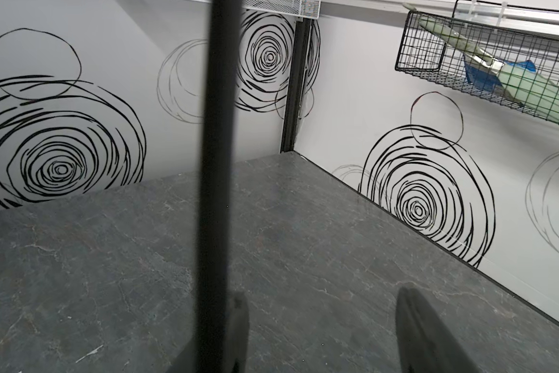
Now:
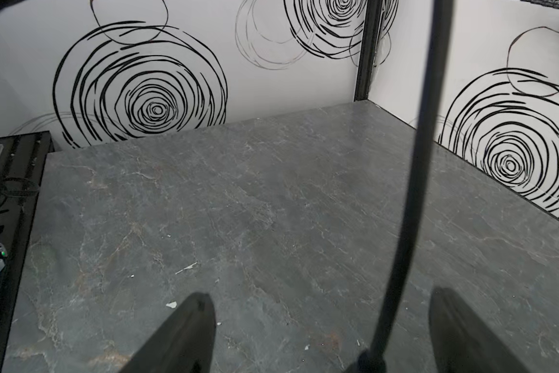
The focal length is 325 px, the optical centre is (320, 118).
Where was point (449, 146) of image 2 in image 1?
[367, 195]
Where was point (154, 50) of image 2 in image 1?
[62, 105]
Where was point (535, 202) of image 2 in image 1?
[439, 244]
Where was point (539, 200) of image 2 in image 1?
[442, 241]
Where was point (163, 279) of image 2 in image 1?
[59, 371]
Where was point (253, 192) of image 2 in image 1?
[171, 257]
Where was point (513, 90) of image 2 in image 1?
[416, 143]
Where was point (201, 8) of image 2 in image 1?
[120, 63]
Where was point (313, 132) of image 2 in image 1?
[237, 187]
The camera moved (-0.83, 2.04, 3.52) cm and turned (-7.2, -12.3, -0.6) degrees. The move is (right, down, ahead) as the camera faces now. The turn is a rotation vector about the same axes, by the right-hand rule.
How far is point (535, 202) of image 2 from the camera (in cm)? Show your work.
Match in image 1: (439, 244)
Lens distortion: small, but non-square pixels can throw off triangulation
Estimated depth ≈ 60.3 cm
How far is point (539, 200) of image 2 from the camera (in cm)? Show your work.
Match in image 1: (442, 241)
Lens distortion: small, but non-square pixels can throw off triangulation
Estimated depth ≈ 60.0 cm
